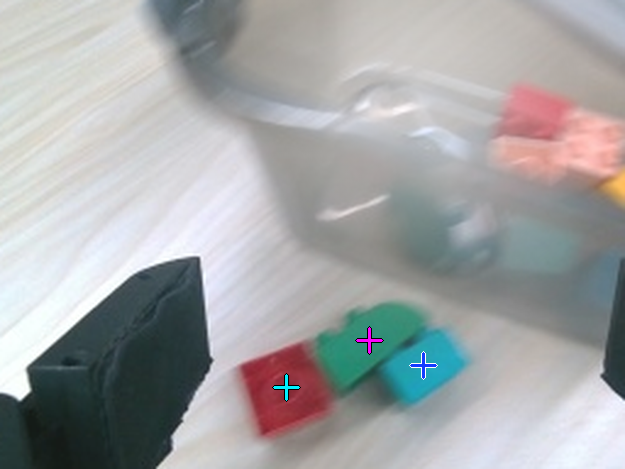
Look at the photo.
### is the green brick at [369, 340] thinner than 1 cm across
No.

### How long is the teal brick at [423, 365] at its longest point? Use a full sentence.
The true length of the teal brick at [423, 365], not its pixel size, is 3.2 cm.

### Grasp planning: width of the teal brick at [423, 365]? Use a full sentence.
The physical width of the teal brick at [423, 365] comes out to 2.0 cm.

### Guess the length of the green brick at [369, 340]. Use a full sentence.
The longest side of the green brick at [369, 340] is approximately 4.6 cm.

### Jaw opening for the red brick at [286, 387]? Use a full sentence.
A grasp on the red brick at [286, 387] requires a jaw opening of about 3.2 cm.

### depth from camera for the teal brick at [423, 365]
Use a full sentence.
The camera is separated from the teal brick at [423, 365] by 21.6 cm.

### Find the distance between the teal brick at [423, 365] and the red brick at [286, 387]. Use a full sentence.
Measured point to point, the teal brick at [423, 365] and the red brick at [286, 387] are 5.8 cm apart.

